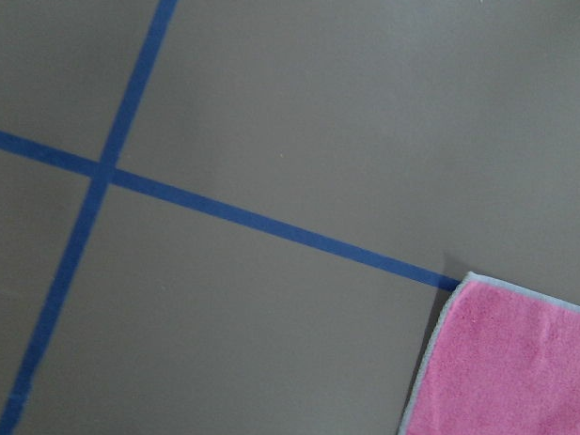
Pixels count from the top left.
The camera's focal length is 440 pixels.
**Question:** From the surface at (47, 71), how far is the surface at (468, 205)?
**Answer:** ~282 millimetres

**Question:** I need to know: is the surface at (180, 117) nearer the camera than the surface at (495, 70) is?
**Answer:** yes

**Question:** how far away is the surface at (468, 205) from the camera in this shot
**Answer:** ~315 millimetres

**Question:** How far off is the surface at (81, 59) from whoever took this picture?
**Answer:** ~244 millimetres

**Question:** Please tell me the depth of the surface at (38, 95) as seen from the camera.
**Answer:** ~238 millimetres

